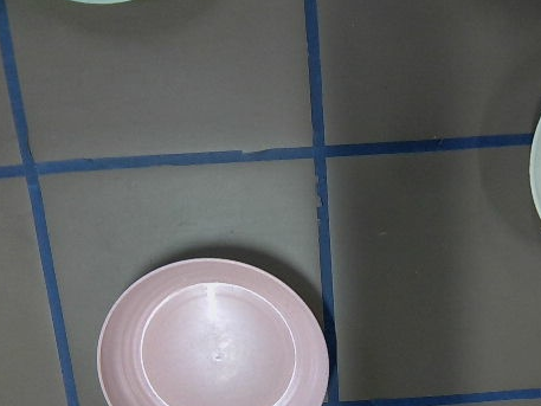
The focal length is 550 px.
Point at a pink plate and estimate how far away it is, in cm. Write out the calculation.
Pixel: (213, 348)
Edge pixels: (100, 338), (325, 385)
Size in pixels = sqrt((325 - 100)^2 + (385 - 338)^2) = 230 px
True size: about 19.0 cm
Distance from the camera = focal length * true size / size in pixels = 550 * 19.0 / 230 = 45.4 cm
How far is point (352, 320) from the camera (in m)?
0.46
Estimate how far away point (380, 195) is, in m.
0.42
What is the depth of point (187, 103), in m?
0.40
